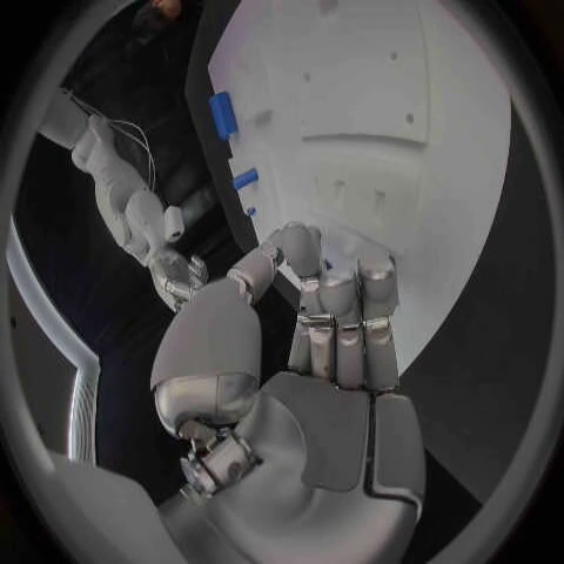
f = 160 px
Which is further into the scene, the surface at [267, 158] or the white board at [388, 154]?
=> The surface at [267, 158] sits farther back.
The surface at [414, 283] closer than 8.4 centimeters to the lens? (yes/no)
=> no
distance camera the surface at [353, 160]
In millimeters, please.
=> Its depth is about 101 millimeters.
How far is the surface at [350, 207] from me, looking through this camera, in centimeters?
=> About 12.4 centimeters.
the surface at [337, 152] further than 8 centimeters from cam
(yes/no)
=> yes
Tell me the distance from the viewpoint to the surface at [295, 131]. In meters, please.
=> Close to 0.131 meters.
